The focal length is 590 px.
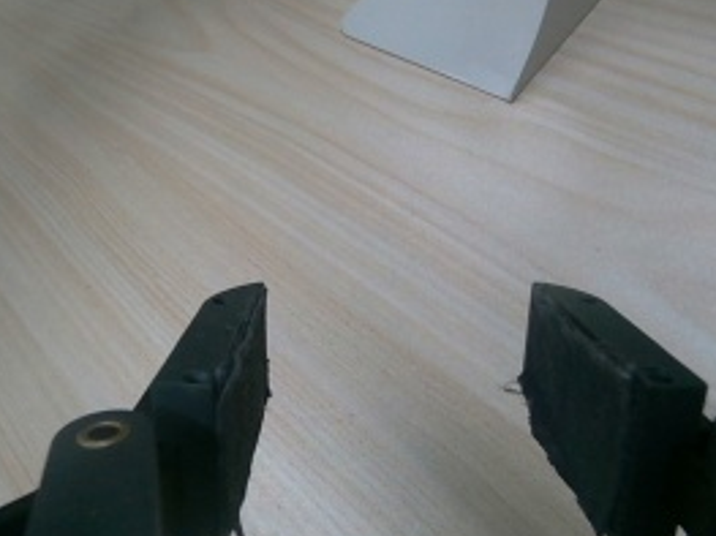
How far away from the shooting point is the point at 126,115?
253 mm

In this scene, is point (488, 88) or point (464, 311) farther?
point (488, 88)

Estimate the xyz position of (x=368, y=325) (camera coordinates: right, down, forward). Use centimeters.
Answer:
(0.3, 1.7, 17.5)

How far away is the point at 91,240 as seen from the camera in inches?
8.88

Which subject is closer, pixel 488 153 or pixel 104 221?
pixel 488 153

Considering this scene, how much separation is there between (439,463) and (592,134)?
0.355 ft

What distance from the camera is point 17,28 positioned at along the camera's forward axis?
1.036 ft

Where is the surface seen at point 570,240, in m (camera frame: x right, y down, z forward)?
(0.060, -0.008, 0.168)

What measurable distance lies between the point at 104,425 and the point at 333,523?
0.322ft

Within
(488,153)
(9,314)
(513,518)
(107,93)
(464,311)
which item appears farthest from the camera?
(107,93)

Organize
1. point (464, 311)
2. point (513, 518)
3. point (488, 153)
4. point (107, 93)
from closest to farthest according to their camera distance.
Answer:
point (513, 518) → point (464, 311) → point (488, 153) → point (107, 93)

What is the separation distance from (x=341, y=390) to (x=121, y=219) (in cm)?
11.7

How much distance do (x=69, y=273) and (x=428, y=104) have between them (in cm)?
14.7

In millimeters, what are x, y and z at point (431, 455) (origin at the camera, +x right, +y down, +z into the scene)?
(19, 49, 152)

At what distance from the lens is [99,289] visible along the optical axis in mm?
213

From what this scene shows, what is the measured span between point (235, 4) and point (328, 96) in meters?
0.082

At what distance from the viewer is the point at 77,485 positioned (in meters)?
0.059

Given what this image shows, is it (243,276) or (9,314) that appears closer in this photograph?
(243,276)

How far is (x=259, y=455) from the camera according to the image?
0.544ft

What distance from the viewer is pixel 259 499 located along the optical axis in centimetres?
16.0

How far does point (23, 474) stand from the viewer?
0.187 meters

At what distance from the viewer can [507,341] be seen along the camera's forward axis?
6.31 inches

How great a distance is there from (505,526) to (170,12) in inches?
10.21
